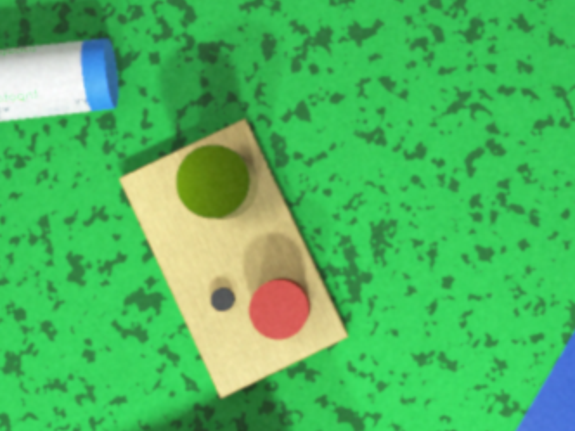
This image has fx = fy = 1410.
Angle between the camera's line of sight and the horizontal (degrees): 87
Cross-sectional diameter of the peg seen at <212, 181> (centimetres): 4.5
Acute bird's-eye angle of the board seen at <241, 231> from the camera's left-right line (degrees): 65
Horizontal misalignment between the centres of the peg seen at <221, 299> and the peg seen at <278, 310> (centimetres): 3.8
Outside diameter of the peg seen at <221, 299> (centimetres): 1.5
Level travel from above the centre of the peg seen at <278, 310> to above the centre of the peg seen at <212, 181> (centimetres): 8.7
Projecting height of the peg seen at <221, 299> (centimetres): 1.0
